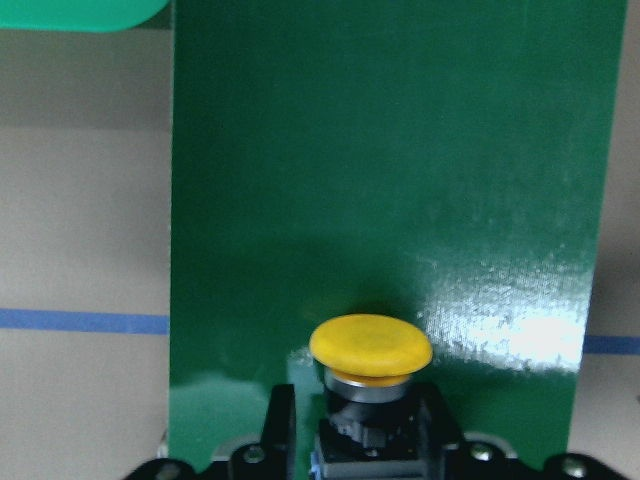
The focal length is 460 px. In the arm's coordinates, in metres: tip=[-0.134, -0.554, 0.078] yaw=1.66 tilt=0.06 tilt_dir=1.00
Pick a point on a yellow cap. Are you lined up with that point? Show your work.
Yellow cap: pixel (378, 349)
Going straight down, the gripper lands at: (358, 407)
Error right in the picture ≈ 0.005 m
Error up in the picture ≈ 0.026 m
Picture right, in the arm's axes = (cos(yaw), sin(yaw)) = (cos(1.66), sin(1.66)) = (-0.089, 0.996)
Picture up, in the arm's axes = (-sin(yaw), cos(yaw)) = (-0.996, -0.089)
Move = error right · picture right + error up · picture up = 0.005 · (-0.089, 0.996) + 0.026 · (-0.996, -0.089) = (-0.026, 0.003) m
Goal = tip + move = (-0.134, -0.554) + (-0.026, 0.003) = (-0.160, -0.551) m
Distance to move = √((-0.026)² + 0.003²) = 0.026 m
Lined up (within 0.02 m)? 0.026 ≥ 0.02, so no
